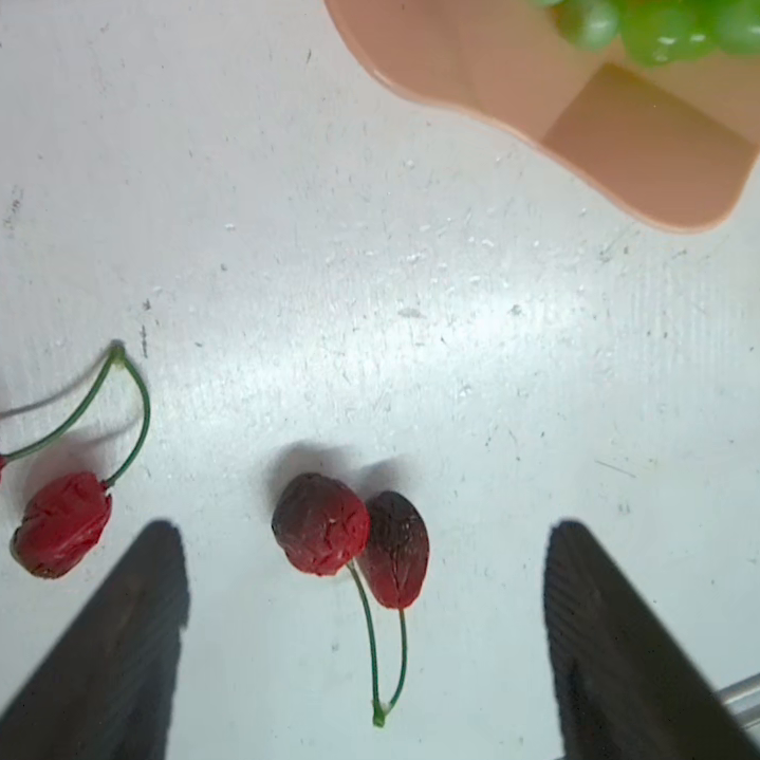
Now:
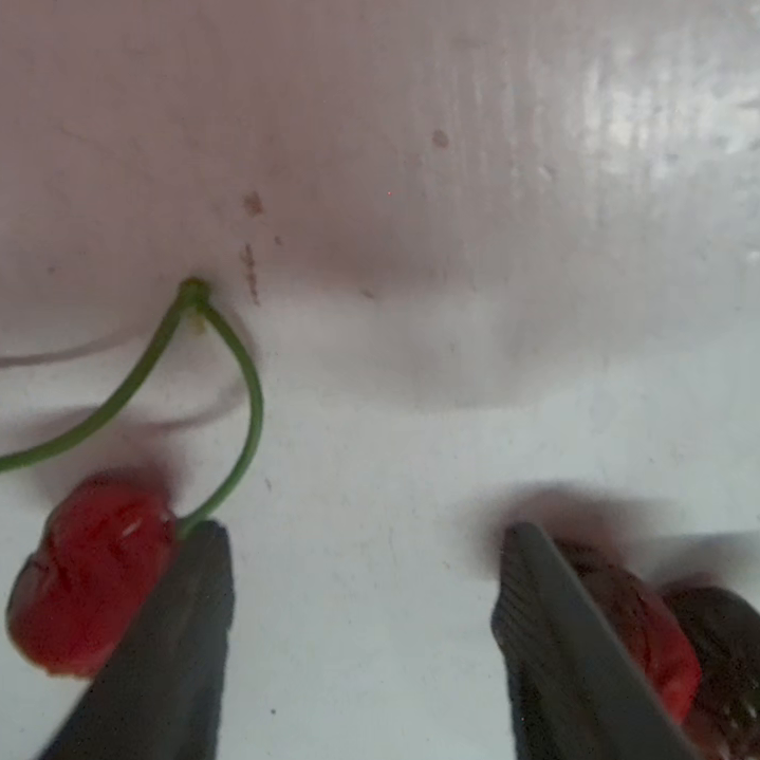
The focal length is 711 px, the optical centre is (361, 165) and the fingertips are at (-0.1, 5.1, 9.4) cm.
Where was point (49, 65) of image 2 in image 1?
[62, 250]
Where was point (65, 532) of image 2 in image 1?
[41, 499]
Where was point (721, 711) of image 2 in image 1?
[378, 540]
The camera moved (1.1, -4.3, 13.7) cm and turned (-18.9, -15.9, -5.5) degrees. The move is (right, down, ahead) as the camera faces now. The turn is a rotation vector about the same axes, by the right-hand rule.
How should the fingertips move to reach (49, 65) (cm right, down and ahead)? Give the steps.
Match in image 1: (62, 250)
Lens distortion: small
With the camera's turn undone = (62, 250) rotated by (18.9, 15.9, 5.5) degrees = (277, -5)
Parallax in x = 277 - 49 = 228 px
Pixels from centre = 277 - 361 = -84 px
Depth = (focal length * move right - pixels from centre * move ahead) / parallax = (711 * 1.1 - (-84) * 13.7) / 228 = (782.1 - (-1150.8)) / 228 = 1932.9 / 228 = 8.5 cm
Right of the camera = (x - centre x) * depth / focal length = (49 - 361) * 8.5 / 711 = -3.7 cm
Down from the camera = (y - centre y) * depth / focal length = (65 - 165) * 8.5 / 711 = -1.2 cm
From the fingertips = (right, down, depth) - fingertips = (-3.7, -1.2, 8.5) - (-0.1, 5.1, 9.4) = (-3.6, -6.3, -0.9) cm
Is that point where the fingertips would close? no
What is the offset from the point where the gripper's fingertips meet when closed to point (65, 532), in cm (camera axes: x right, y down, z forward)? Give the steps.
Match in image 1: (41, 499)
Lens distortion: small
With the camera's turn undone = (41, 499) rotated by (18.9, 15.9, 5.5) degrees = (259, 210)
Parallax in y = 210 - 532 = -322 px
Pixels from centre = 210 - 165 = 45 px
Depth = (focal length * move down - pixels from centre * move ahead) / parallax = (711 * (-4.3) - 45 * 13.7) / (-322) = (-3057.3 - 616.5) / (-322) = -3673.8 / (-322) = 11.4 cm
Right of the camera ~ -4.8 cm
Down from the camera ~ 5.5 cm
From the fingertips = (right, down, depth) - fingertips = (-4.8, 5.5, 11.4) - (-0.1, 5.1, 9.4) = (-4.7, 0.4, 2.0) cm
Is that point where the fingertips would close? no
